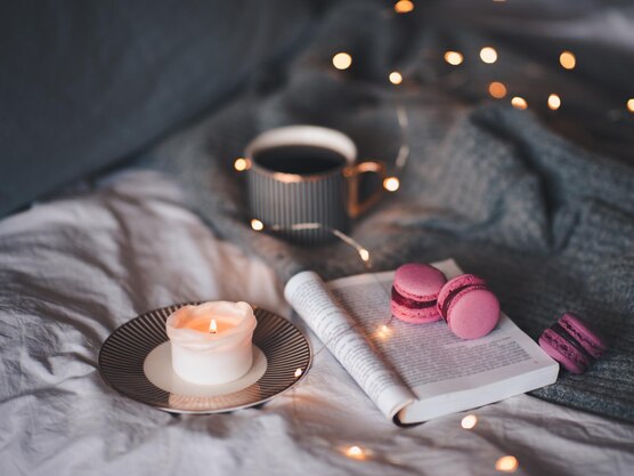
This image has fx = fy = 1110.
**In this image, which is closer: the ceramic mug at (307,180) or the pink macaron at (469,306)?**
the pink macaron

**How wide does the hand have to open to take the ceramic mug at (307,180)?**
10 centimetres

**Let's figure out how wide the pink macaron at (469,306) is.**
4 centimetres

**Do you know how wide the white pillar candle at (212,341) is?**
6 centimetres

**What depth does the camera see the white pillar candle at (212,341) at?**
70 centimetres

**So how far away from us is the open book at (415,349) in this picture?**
75 centimetres

